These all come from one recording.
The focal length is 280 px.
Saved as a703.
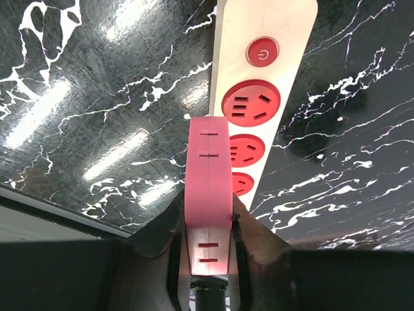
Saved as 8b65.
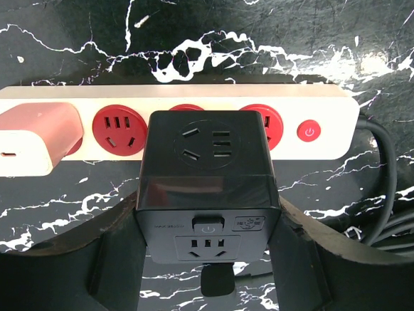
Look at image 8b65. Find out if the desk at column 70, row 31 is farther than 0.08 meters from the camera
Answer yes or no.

yes

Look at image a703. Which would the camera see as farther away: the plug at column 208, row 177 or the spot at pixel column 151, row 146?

the spot at pixel column 151, row 146

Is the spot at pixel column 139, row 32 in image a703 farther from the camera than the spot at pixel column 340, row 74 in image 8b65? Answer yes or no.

no

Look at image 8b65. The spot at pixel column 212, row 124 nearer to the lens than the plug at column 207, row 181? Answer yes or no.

no

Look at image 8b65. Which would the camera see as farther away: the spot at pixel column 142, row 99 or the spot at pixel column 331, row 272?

the spot at pixel column 142, row 99

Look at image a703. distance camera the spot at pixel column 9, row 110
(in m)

0.207 meters

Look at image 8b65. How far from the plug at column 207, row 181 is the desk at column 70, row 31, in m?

0.145 meters

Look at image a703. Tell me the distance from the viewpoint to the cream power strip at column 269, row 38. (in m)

0.141 meters

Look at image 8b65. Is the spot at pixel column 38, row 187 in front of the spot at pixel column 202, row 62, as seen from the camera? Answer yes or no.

no

